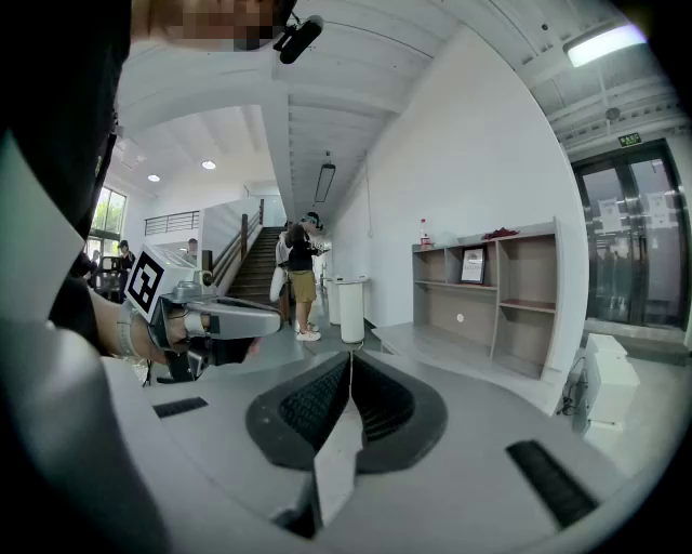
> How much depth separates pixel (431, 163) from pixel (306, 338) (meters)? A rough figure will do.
My estimate is 1.0 metres.
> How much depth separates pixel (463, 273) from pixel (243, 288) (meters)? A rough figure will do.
My estimate is 2.6 metres.
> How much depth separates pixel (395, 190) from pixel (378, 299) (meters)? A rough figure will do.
My estimate is 0.5 metres.
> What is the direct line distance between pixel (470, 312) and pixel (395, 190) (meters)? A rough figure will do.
About 1.3 metres.
